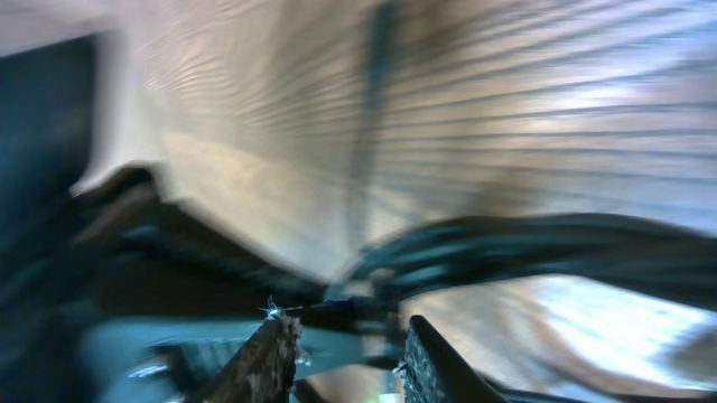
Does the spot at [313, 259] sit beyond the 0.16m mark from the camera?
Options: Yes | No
Yes

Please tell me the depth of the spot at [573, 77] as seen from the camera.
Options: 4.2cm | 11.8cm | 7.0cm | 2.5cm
11.8cm

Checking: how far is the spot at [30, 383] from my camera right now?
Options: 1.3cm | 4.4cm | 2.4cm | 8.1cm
8.1cm

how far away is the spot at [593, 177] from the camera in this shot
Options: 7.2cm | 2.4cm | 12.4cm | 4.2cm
12.4cm

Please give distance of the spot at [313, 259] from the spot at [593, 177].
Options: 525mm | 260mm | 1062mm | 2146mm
260mm

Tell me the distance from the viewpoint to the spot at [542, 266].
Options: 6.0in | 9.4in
6.0in

